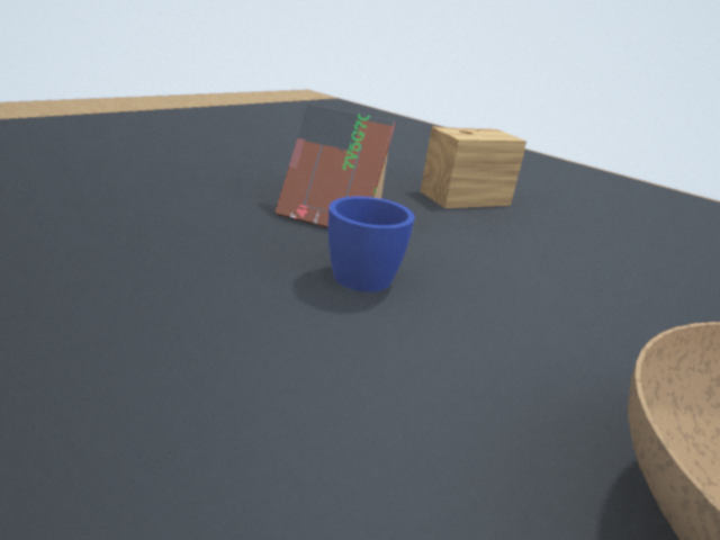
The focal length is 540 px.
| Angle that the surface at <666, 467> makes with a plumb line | 4° |
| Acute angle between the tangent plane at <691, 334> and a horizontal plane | 87° |
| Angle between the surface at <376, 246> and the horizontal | 85° |
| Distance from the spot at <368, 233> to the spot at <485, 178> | 20.5cm |
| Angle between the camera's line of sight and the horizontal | 26° |
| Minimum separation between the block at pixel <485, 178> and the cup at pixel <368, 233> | 13.3cm |
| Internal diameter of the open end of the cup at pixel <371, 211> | 4.0cm |
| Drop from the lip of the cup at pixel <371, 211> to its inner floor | 3.9cm |
